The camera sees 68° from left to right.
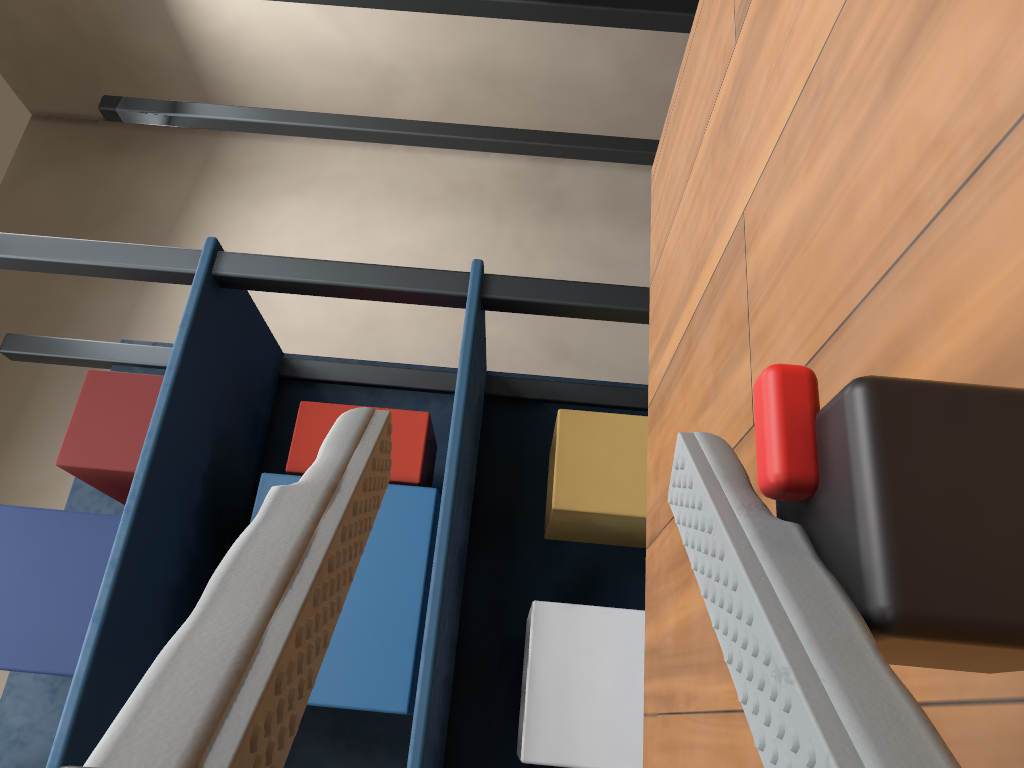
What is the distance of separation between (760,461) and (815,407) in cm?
1.3

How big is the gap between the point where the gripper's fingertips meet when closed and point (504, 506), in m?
1.740

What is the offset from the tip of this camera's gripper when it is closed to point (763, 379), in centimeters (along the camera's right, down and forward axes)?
(4.1, -1.7, -3.2)

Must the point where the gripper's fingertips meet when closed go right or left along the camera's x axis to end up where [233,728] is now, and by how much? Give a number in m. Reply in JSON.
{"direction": "left", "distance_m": 0.034}

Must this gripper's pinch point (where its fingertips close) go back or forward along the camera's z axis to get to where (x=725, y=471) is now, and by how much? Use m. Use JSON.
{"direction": "back", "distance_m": 0.022}

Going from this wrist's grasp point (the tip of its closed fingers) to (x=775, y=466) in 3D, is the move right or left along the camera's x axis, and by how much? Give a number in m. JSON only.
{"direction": "right", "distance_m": 0.040}

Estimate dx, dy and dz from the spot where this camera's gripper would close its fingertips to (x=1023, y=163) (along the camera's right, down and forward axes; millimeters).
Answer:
(128, -73, 28)

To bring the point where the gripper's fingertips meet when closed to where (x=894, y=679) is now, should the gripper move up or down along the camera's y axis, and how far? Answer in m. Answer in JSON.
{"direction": "down", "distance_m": 0.021}

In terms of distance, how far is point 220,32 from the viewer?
100.67 inches

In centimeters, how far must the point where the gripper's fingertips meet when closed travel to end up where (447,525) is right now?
117.8

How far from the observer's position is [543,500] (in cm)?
189.2

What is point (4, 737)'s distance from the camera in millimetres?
1653

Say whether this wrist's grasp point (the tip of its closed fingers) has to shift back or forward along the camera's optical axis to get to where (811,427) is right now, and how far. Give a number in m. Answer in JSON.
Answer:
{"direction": "back", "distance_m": 0.038}

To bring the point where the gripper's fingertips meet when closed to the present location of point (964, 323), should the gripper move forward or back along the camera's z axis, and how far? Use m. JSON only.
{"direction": "forward", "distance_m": 0.048}

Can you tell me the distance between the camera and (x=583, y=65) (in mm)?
2551

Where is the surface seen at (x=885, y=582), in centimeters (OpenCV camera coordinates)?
(5.2, 2.7, 10.4)

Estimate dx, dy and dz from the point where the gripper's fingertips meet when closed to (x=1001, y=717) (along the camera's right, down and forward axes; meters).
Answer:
(0.115, 0.066, 0.017)

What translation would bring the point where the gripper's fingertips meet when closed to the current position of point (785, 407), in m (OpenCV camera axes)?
(0.043, -0.012, -0.037)

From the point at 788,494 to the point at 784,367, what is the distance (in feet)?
0.074
